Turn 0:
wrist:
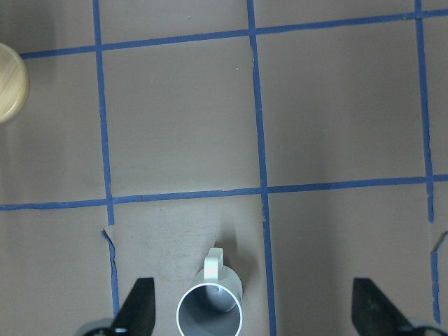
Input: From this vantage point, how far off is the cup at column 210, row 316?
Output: 18.5 inches.
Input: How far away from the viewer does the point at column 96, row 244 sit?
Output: 20.0 inches.
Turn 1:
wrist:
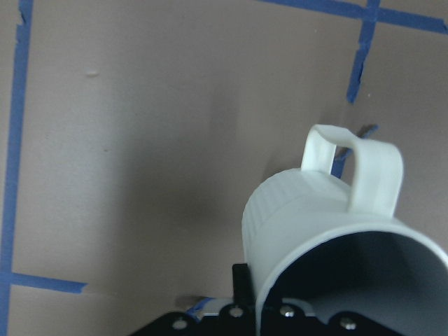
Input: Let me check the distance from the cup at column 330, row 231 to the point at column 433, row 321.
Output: 2.7 inches.
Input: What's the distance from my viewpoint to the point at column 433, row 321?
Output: 5.6 inches.
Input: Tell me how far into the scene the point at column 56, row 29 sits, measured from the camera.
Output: 8.9 inches.
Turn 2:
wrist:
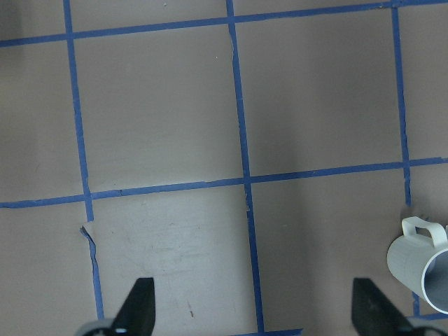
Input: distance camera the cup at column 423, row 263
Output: 15.9 inches.
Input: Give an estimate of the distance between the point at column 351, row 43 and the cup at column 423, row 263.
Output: 12.6 inches.
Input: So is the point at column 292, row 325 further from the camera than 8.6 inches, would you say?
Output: Yes.
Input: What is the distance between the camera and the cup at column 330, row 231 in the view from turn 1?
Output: 5.0 inches.
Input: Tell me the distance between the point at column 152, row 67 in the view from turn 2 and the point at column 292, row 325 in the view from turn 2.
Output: 17.4 inches.
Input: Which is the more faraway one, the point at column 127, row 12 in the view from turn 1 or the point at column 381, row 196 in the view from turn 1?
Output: The point at column 127, row 12 in the view from turn 1.
